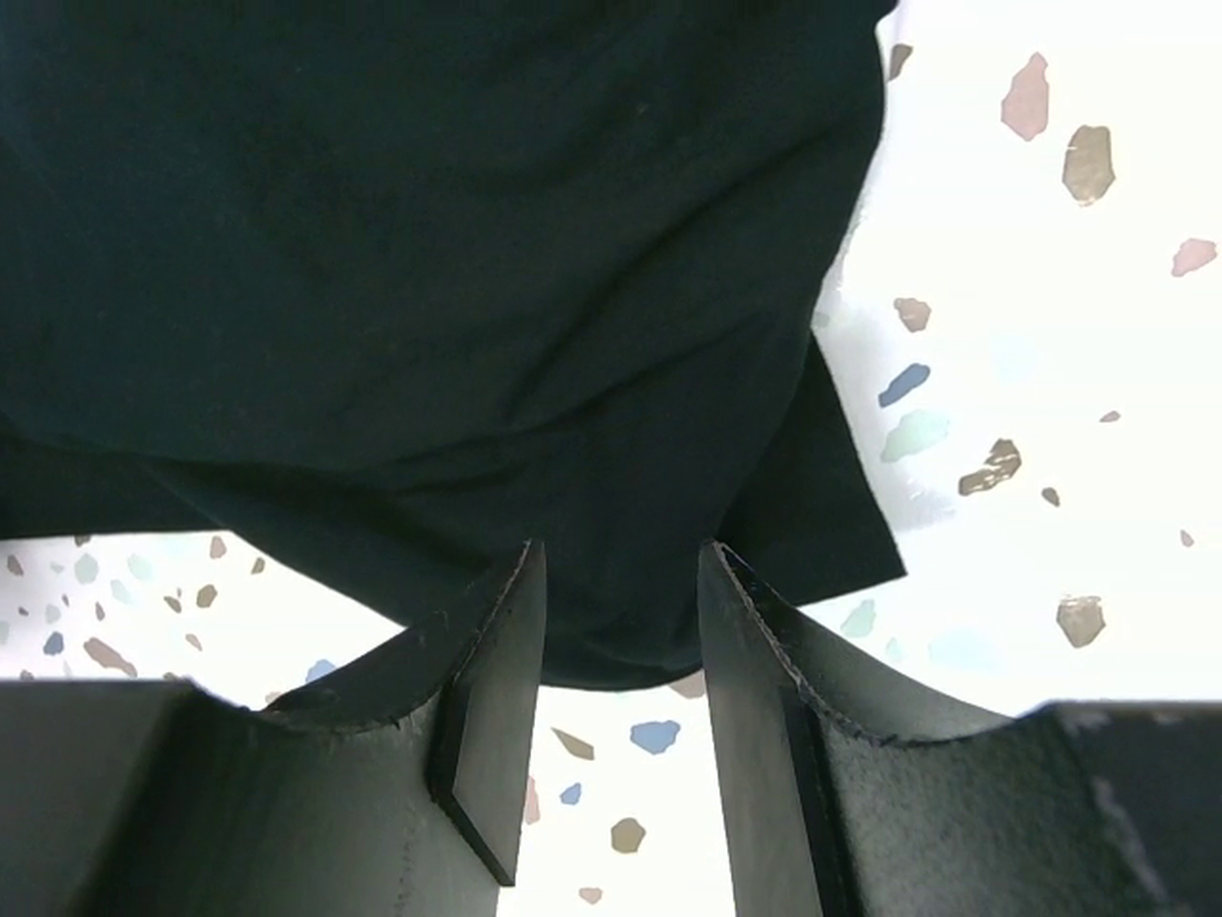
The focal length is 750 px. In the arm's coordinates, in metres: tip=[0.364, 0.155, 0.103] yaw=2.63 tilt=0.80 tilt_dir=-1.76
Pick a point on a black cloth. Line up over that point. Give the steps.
Black cloth: at (388, 291)
Where the gripper would land: (704, 499)
Error right in the picture ≈ -0.090 m
Error up in the picture ≈ 0.061 m
Picture right, in the arm's axes = (cos(yaw), sin(yaw)) = (cos(2.63), sin(2.63)) = (-0.872, 0.490)
Picture up, in the arm's axes = (-sin(yaw), cos(yaw)) = (-0.490, -0.872)
Move = error right · picture right + error up · picture up = -0.090 · (-0.872, 0.490) + 0.061 · (-0.490, -0.872) = (0.049, -0.097) m
Goal = tip + move = (0.364, 0.155) + (0.049, -0.097) = (0.413, 0.058) m
Distance to move = √(0.049² + (-0.097)²) = 0.109 m
Lined up to begin with (within 0.02 m)? 0.109 ≥ 0.02, so no
